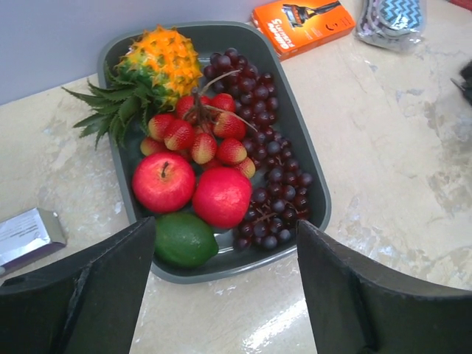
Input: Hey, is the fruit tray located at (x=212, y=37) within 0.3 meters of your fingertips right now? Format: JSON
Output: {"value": false}
